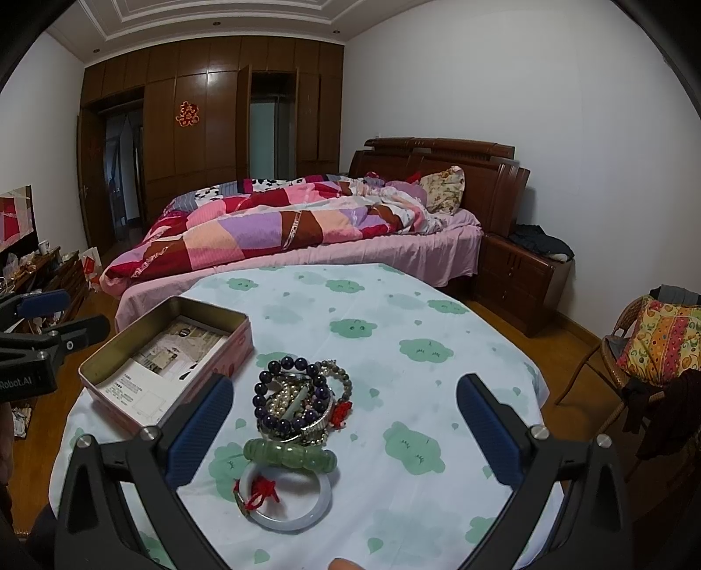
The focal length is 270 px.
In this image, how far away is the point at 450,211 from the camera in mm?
1553

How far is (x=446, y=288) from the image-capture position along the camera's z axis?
158.4 centimetres

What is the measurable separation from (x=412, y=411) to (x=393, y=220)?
1.22 meters

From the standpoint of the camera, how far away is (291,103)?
9.090 ft

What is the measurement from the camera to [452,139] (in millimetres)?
1715

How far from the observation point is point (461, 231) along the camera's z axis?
145.7cm

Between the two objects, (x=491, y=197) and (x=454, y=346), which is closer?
(x=454, y=346)

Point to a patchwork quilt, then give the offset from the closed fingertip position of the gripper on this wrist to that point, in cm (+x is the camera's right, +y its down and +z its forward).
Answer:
[285, 228], offset (-23.2, -32.4, 92.6)

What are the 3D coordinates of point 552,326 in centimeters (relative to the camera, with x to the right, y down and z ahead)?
(141.0, 18.1, 139.1)

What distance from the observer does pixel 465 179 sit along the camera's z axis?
1.61 metres

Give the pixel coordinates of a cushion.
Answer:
(657, 342)

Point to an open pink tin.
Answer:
(110, 351)

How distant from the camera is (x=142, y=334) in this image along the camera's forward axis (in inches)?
11.72

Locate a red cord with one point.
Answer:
[262,490]

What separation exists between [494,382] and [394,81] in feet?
10.14

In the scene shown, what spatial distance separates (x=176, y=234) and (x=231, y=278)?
79.3 centimetres

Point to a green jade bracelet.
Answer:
(292,455)

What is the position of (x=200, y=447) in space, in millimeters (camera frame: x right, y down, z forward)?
(-48, 51, 72)

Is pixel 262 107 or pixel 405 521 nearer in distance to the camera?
pixel 405 521

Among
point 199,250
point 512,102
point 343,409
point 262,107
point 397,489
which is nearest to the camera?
point 397,489

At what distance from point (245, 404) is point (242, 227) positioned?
34.45 inches

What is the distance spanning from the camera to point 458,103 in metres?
1.63

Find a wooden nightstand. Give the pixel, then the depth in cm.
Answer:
(522,281), 128.3 cm
